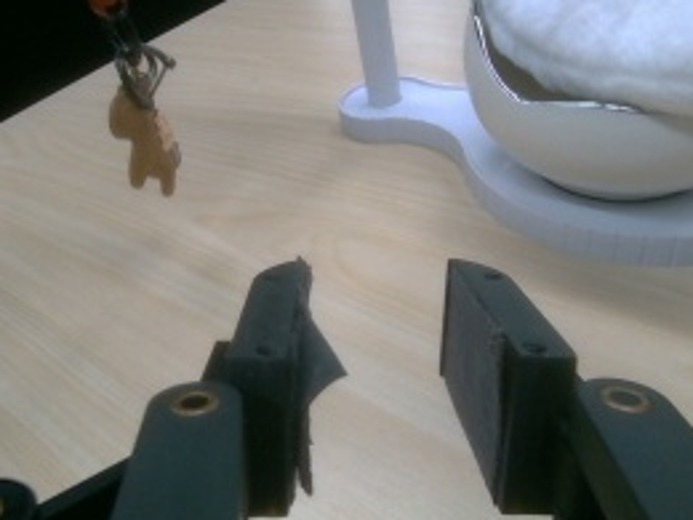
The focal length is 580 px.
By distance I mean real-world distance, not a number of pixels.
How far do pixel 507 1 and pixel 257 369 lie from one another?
0.648 feet

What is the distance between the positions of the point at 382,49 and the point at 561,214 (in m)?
0.147

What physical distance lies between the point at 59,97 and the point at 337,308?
0.388m

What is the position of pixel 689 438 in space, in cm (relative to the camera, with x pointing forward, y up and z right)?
(6.4, -1.9, 3.7)

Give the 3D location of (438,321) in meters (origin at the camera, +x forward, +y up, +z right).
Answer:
(0.233, -0.025, 0.037)

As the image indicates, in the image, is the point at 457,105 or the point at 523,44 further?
the point at 457,105

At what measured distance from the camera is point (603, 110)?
0.646 feet

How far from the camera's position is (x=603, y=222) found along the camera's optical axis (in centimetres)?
24.0

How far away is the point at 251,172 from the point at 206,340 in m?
0.131

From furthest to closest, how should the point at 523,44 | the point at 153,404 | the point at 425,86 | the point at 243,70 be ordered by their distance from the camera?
the point at 243,70 > the point at 425,86 > the point at 523,44 > the point at 153,404

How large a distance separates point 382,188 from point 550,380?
242 mm

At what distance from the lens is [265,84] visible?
440 millimetres

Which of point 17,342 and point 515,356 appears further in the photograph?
point 17,342

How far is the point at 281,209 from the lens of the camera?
0.311 metres

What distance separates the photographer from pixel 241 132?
0.387 m

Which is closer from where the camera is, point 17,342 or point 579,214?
point 579,214

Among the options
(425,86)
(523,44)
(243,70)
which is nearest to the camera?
(523,44)

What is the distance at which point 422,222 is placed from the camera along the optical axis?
281 millimetres

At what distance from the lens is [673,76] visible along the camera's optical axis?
0.176m

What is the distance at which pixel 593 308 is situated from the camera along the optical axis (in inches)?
8.84

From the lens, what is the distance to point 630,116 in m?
0.193

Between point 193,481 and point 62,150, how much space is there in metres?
0.421

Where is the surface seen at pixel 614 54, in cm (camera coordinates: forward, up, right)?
(18.8, 6.6, 8.5)
